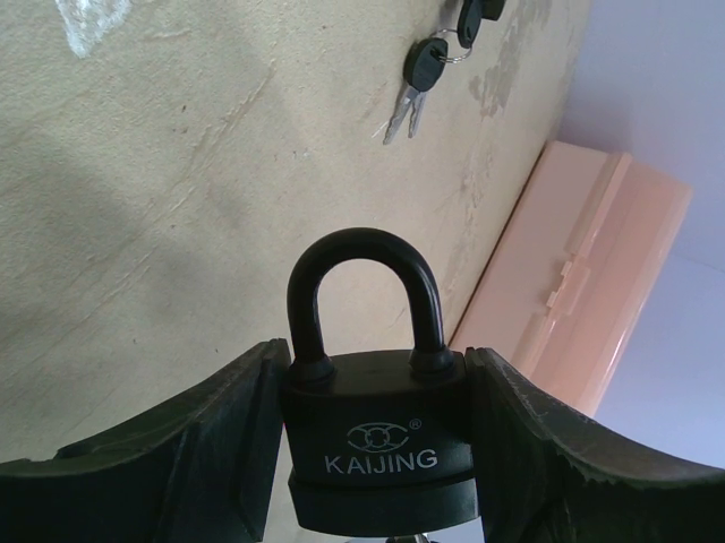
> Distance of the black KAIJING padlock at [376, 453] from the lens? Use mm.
131 mm.
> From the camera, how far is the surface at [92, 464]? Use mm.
Maybe 63 mm.
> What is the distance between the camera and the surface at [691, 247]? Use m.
The depth is 0.844 m.
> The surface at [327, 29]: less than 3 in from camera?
no
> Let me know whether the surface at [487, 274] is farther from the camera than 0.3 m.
yes
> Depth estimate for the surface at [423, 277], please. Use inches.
It's 4.9 in away.
